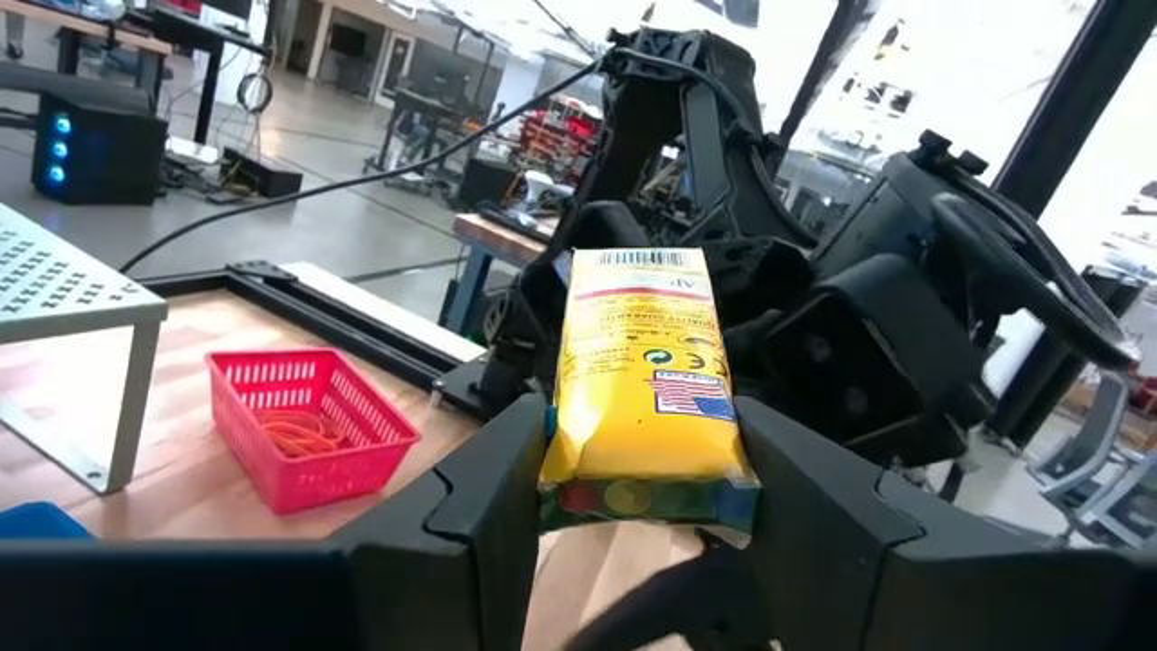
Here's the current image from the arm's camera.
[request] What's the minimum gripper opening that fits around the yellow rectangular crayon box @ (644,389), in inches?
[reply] 1.2 inches.
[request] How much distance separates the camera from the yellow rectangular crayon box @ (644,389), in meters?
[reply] 0.101 meters.
